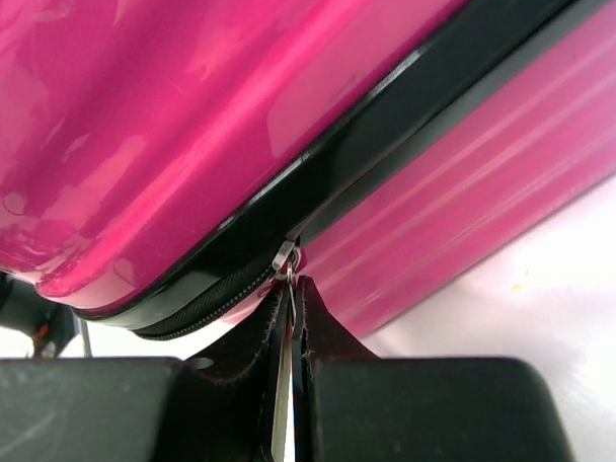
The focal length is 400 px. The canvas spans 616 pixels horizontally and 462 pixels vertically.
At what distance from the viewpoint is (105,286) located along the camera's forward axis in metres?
0.127

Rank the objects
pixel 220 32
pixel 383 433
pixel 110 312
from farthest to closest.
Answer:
pixel 110 312 → pixel 220 32 → pixel 383 433

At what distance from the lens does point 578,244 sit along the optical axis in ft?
0.582

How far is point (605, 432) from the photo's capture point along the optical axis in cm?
14.1

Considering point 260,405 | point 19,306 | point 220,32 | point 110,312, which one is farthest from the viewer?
point 19,306

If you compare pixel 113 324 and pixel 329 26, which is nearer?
pixel 329 26

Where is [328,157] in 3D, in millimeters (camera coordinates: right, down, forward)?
(6, -21, 114)

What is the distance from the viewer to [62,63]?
90 mm

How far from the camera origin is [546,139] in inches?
5.95

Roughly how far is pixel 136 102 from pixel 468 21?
0.084 metres

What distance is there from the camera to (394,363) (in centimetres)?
3.4

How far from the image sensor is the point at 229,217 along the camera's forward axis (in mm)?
121

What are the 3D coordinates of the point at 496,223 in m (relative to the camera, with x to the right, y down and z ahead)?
(0.087, -0.003, 0.184)

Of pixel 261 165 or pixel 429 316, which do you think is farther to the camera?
pixel 429 316

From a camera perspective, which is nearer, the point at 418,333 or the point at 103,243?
the point at 103,243

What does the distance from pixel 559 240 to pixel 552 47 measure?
0.098 metres

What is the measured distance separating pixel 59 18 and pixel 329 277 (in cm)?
12.7

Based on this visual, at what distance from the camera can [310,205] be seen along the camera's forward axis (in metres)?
0.123

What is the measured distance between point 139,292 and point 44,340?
1.556ft

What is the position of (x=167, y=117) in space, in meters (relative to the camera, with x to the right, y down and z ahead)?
(-0.036, -0.029, 0.103)

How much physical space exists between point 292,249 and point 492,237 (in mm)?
111

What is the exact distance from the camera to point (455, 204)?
16.4cm

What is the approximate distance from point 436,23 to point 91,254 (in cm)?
11.7
